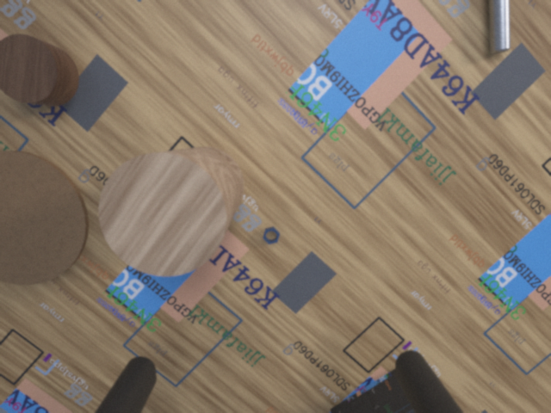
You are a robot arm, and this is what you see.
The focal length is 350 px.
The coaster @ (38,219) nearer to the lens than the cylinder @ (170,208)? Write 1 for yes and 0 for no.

0

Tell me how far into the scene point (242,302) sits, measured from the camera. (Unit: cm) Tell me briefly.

From the lens, point (242,302) is about 23.4 centimetres away.

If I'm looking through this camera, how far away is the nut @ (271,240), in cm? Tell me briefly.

The nut @ (271,240) lies at roughly 22.4 centimetres from the camera.

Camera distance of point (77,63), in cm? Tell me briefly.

The distance from the camera to point (77,63) is 20.4 centimetres.

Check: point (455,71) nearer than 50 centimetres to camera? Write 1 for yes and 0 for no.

1

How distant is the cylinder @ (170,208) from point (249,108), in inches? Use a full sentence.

The direct distance between point (249,108) and the cylinder @ (170,208) works out to 4.0 inches.

